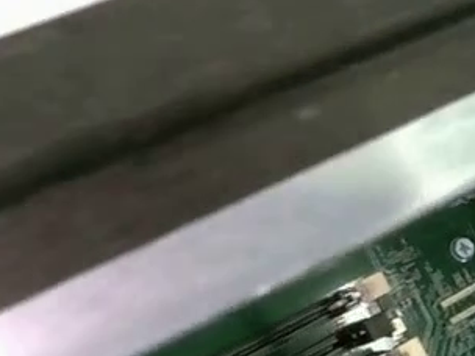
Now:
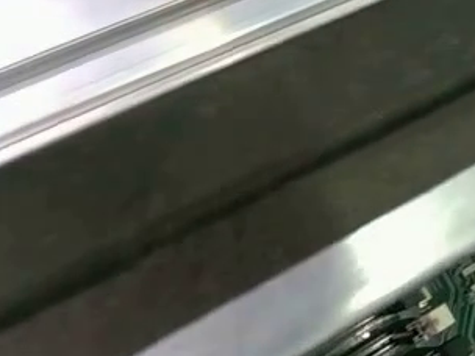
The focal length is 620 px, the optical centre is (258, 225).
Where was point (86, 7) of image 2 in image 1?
hidden
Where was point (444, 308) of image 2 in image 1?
[416, 342]
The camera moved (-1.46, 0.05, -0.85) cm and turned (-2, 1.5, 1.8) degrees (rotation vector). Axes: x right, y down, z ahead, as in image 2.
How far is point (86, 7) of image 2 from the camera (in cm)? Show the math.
In image 1: hidden, so can't triangulate
Depth by eye ≈ 21.9 cm
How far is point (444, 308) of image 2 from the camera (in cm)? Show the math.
In image 1: (416, 342)
Lens distortion: small
Corrected for the turn = (416, 342) rotated by (2, -1.5, -1.8) degrees = (401, 314)
Parallax in x = 401 − 444 = -43 px
Pixels from centre = 401 − 258 = 143 px
Depth = (focal length × move right − pixels from centre × move ahead) / parallax = (620 × (-1.46) − 143 × (-0.85)) / (-43) = (-905.2 − (-121.55)) / (-43) = -783.65 / (-43) = 18.2 cm
